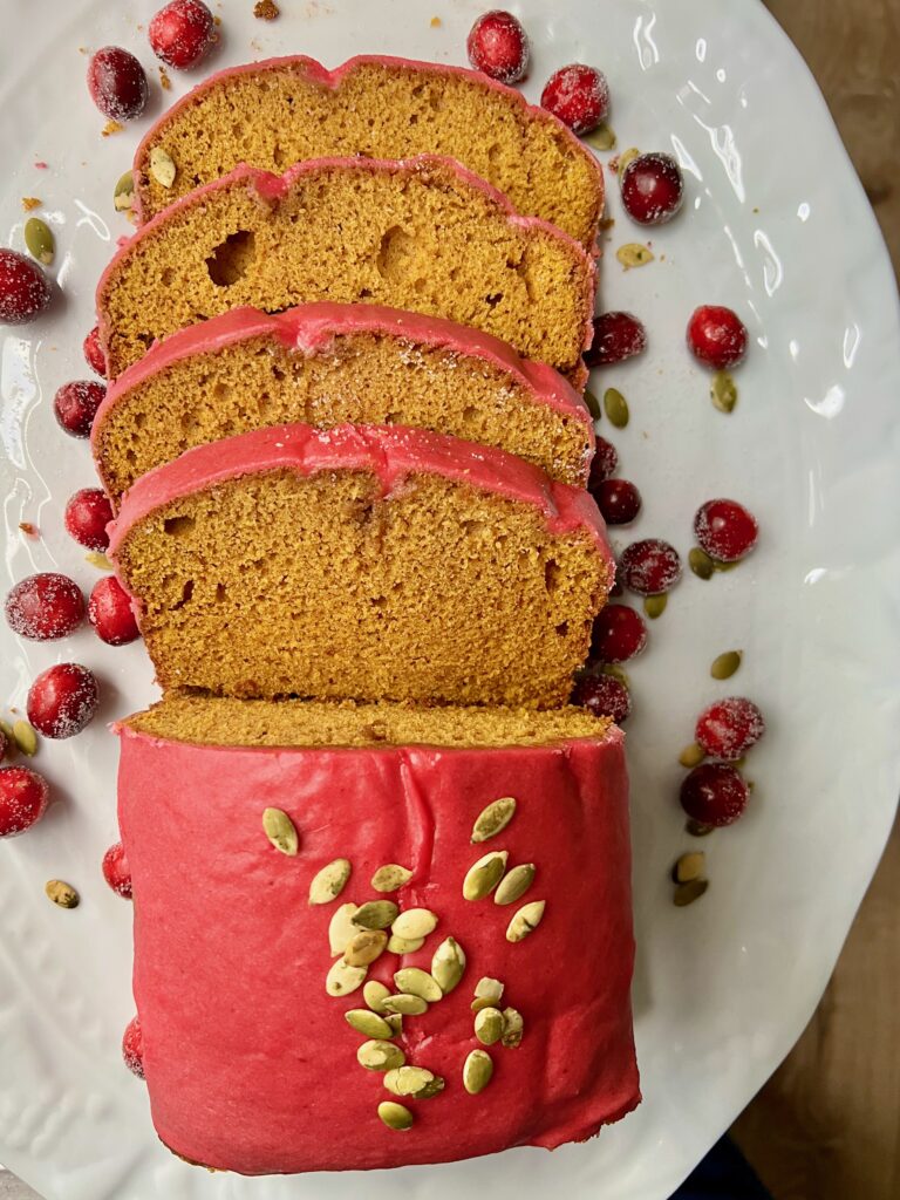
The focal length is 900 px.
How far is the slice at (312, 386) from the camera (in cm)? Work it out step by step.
Edges: (90, 436), (590, 414)
Real size ≈ 12.6 cm
Size in pixels = √((590 − 90)² + (436 − 414)²) = 500 px
Distance = focal length × real size ÷ size in pixels = 900 × 12.6 ÷ 500 = 22.7 cm
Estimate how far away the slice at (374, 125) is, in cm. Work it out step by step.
Edges: (139, 146), (604, 179)
Real size ≈ 12.8 cm
Size in pixels = √((604 − 139)² + (179 − 146)²) = 466 px
Distance = focal length × real size ÷ size in pixels = 900 × 12.8 ÷ 466 = 24.7 cm
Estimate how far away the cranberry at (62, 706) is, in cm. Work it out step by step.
Edges: (62, 663), (62, 739)
Real size ≈ 2.0 cm
Size in pixels = 739 − 663 = 76 px
Distance = focal length × real size ÷ size in pixels = 900 × 2.0 ÷ 76 = 23.7 cm
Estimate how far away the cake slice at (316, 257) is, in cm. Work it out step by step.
Edges: (103, 274), (597, 267)
Real size ≈ 12.4 cm
Size in pixels = √((597 − 103)² + (274 − 267)²) = 494 px
Distance = focal length × real size ÷ size in pixels = 900 × 12.4 ÷ 494 = 22.6 cm
